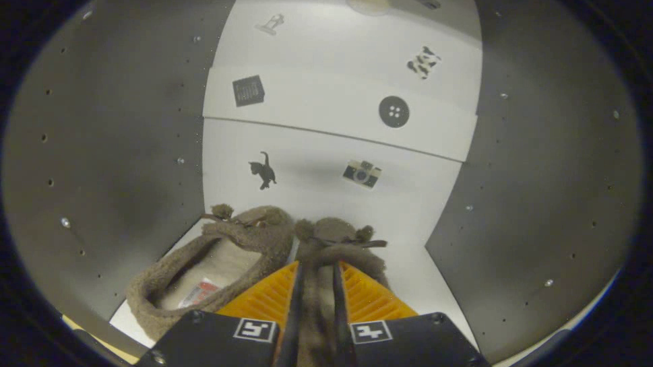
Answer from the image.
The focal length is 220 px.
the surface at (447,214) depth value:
11 inches
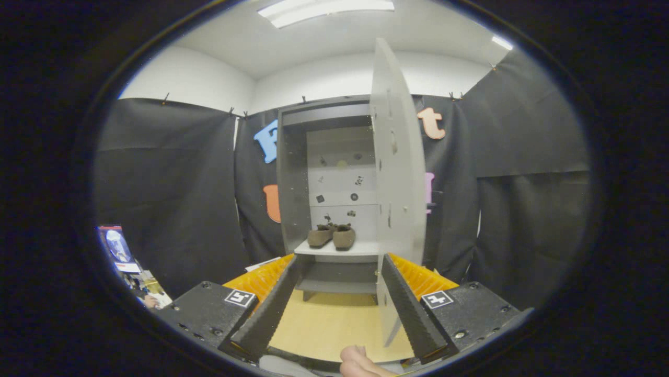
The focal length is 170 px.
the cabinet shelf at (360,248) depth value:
26 inches
